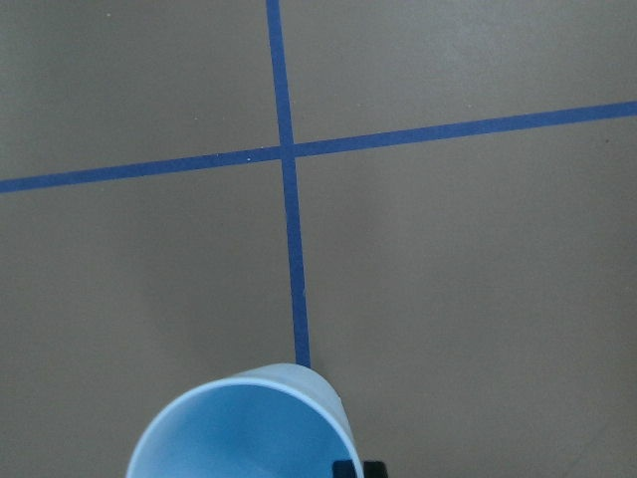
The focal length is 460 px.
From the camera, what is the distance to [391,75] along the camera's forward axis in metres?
0.331

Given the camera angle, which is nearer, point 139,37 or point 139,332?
point 139,332

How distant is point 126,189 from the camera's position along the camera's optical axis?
34.4 centimetres

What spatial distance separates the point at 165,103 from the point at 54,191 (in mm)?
109

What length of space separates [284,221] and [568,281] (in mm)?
195

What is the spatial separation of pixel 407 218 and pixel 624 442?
0.196 metres

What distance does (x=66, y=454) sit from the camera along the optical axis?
1.069 feet

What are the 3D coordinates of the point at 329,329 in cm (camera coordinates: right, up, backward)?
(0.8, -6.3, -31.6)

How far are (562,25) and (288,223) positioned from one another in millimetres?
238

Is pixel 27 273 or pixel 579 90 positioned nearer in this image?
pixel 579 90

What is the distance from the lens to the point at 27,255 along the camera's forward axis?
347mm

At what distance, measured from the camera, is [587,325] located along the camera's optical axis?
0.977 feet

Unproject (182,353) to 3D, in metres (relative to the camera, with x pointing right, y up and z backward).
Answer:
(-0.096, -0.082, -0.325)

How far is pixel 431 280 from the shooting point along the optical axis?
0.312 meters

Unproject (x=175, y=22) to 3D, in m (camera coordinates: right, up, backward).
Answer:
(-0.111, 0.167, -0.356)

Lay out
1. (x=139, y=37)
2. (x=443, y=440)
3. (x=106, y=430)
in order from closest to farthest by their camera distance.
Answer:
1. (x=443, y=440)
2. (x=106, y=430)
3. (x=139, y=37)

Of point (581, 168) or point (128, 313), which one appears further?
point (128, 313)

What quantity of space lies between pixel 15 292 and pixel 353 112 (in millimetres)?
286

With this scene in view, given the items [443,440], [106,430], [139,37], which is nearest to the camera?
[443,440]

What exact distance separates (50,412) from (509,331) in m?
0.327

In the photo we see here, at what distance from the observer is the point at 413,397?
11.98 inches

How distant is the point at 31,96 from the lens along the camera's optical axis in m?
0.363

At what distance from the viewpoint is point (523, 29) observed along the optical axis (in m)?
0.324
